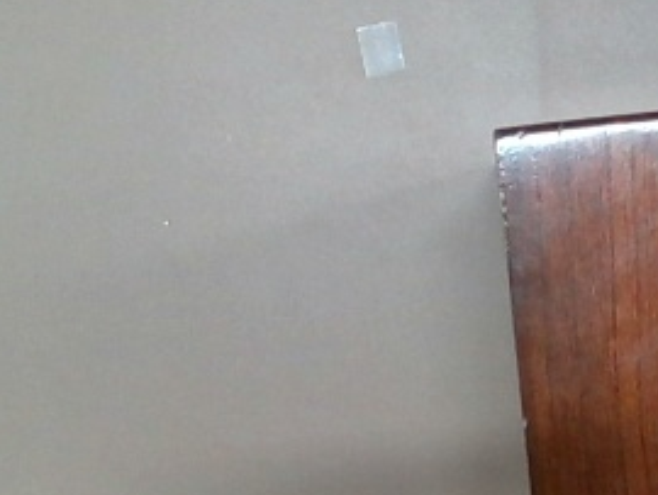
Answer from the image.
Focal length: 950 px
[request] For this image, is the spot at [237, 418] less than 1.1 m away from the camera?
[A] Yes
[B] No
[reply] A
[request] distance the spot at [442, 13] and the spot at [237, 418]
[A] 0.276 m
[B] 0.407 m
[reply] A
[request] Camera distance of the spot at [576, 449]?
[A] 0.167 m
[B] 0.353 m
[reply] B
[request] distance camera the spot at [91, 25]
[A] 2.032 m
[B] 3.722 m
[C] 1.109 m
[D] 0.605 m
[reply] D
